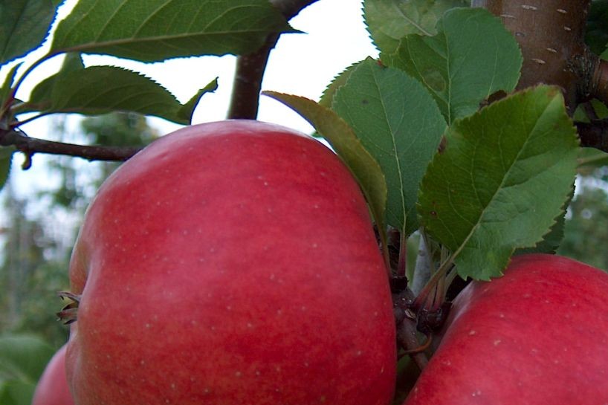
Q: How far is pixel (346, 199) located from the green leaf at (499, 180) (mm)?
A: 34
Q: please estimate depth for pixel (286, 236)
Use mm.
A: 244
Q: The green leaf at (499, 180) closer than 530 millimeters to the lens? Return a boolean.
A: true
